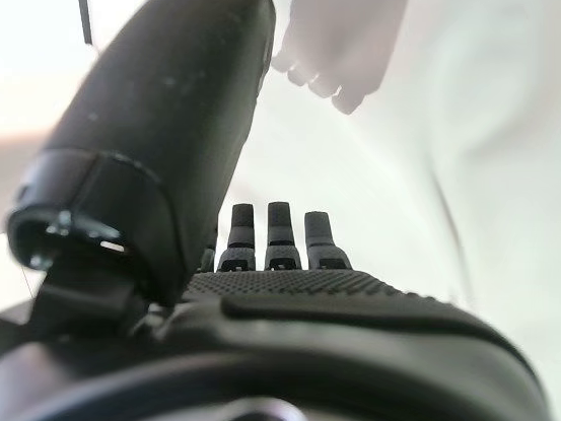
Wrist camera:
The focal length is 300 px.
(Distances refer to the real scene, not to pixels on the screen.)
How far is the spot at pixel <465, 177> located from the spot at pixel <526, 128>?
about 4.8cm
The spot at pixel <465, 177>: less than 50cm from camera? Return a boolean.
true
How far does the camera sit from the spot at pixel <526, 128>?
about 23.5cm
